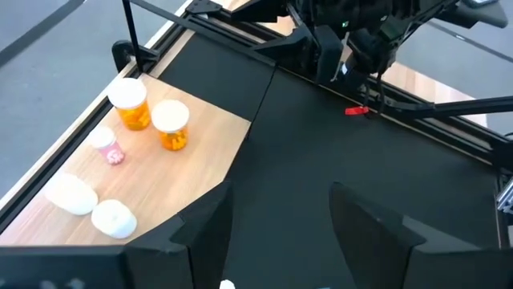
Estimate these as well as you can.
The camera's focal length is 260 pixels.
Should the jaws be shifted right to match up with the cap @ (170, 112)?
A: Yes
B: No
B
What's the camera's distance to the cap @ (170, 112)?
A: 66.4 centimeters
B: 32.5 centimeters
B
